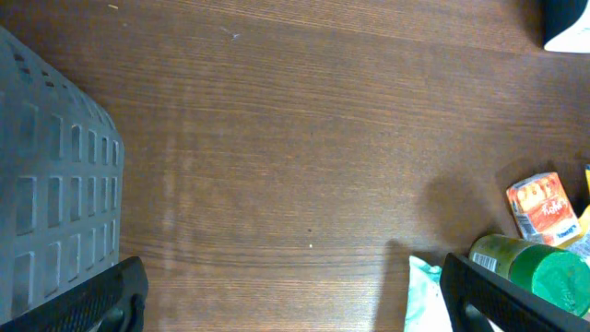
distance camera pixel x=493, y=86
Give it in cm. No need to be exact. Its depth is about 37 centimeters.
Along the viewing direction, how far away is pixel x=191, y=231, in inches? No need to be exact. Pixel x=191, y=231 sits about 12 inches away.
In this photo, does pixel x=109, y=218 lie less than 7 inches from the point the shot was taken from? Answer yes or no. No.
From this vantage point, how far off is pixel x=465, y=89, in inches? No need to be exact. Looks like 14 inches.
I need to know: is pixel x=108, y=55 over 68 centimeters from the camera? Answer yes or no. No.
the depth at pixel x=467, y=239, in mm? About 351 millimeters.
